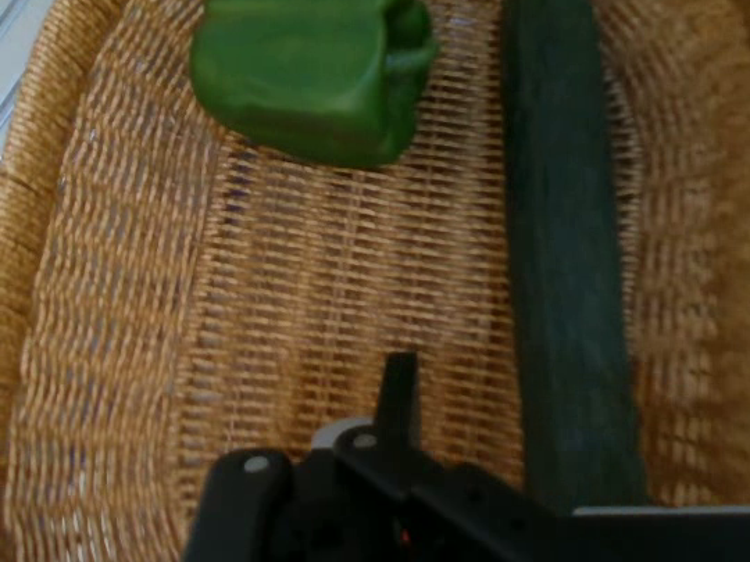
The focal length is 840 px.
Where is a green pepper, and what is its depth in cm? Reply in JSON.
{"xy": [313, 56], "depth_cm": 28.9}
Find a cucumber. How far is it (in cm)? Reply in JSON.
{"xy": [563, 243], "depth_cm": 27.1}
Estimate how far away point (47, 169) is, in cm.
30.1
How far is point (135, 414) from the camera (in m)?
0.318
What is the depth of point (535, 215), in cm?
27.9
